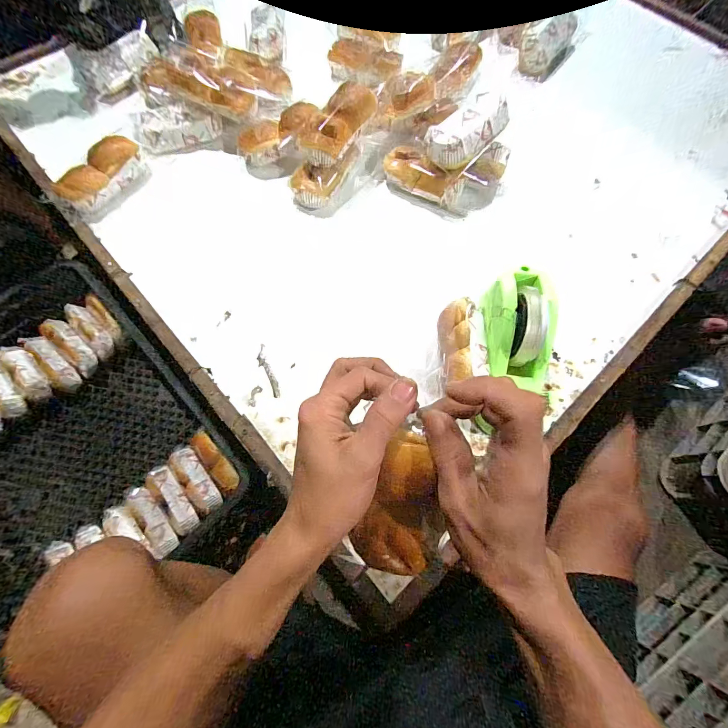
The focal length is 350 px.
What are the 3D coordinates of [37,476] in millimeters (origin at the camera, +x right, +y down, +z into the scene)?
(-658, 226, 695)

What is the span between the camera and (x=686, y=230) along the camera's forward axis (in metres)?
0.586

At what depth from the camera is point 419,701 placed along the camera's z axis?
0.344 metres

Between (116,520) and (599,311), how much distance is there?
2.913 feet

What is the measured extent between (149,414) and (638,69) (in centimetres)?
127.7

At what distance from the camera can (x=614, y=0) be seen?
781 millimetres

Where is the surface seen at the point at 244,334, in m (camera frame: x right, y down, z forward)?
(-0.172, -0.042, 0.498)

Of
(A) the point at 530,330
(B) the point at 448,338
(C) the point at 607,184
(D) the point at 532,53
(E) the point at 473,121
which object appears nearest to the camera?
(A) the point at 530,330

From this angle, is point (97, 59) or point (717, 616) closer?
point (717, 616)

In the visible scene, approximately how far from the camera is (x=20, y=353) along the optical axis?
70.8 centimetres

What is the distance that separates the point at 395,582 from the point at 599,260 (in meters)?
0.576

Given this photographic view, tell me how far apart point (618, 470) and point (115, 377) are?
97.9 centimetres

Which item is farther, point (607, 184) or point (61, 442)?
point (61, 442)

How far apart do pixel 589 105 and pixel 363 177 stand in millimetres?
510

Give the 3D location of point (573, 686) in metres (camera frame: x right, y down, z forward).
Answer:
(0.121, 0.186, 0.199)

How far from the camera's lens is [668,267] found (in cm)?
55.8

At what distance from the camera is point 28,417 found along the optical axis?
0.708 metres

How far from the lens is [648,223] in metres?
0.595

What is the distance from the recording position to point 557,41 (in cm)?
70.6

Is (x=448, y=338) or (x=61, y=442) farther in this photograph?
(x=61, y=442)

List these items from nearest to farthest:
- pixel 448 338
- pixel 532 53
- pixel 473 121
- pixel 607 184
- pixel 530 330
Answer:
1. pixel 530 330
2. pixel 448 338
3. pixel 473 121
4. pixel 607 184
5. pixel 532 53

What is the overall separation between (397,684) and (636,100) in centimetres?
106.4

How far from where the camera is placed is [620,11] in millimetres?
772
